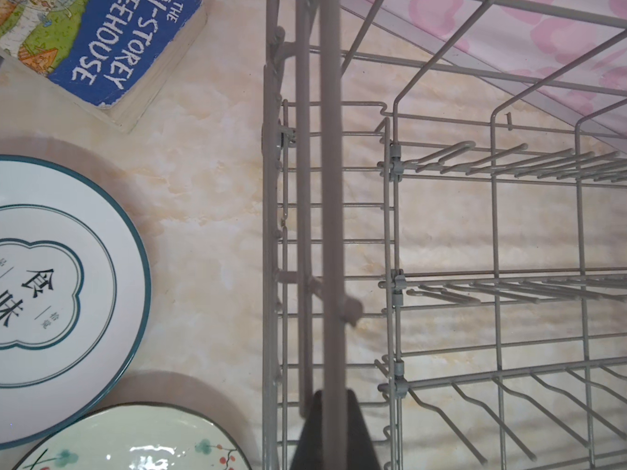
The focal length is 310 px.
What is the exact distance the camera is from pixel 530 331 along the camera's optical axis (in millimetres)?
334

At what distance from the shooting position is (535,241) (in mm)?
345

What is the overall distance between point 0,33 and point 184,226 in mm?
184

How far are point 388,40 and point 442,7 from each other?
0.065 meters

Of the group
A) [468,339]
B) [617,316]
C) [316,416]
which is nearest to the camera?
[316,416]

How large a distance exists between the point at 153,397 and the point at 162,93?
0.830 feet

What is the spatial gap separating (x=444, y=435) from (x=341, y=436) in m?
0.320

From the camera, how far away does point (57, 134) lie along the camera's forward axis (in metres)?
0.278

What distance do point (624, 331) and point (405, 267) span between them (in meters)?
0.298

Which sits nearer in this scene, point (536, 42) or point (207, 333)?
point (207, 333)

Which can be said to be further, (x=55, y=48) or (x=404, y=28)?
(x=404, y=28)

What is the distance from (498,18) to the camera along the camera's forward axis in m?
0.316

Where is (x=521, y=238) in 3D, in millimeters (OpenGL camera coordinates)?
(239, -4, -341)

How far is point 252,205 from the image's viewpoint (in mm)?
301

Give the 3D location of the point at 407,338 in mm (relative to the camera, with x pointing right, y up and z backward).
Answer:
(96, -98, -312)

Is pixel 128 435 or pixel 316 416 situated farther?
pixel 128 435

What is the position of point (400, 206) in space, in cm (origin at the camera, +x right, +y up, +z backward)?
(9.1, 2.8, -32.0)

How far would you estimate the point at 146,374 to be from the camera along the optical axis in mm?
278

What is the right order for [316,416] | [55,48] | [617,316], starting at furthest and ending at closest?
[617,316], [55,48], [316,416]

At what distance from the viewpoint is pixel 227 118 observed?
302mm

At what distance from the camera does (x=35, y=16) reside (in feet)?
0.830

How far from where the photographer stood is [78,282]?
10.74 inches

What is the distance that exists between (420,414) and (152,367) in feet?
0.841
